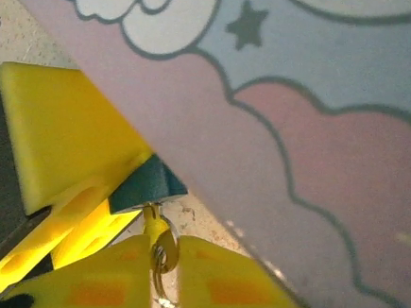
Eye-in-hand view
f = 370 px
How far is the tin at [310, 29] laterally from where the fingertips are? Measure in metres. Digits only. Positive means left.
Answer:
-0.017
is it lined up with the dark wedge at [150, 183] within 0.034 metres or not
(yes/no)
Answer:
Yes
Advance the TCP 0.02 metres along its approach direction: would it remain short of the dark wedge at [150, 183]? (yes/no)
Answer:
No
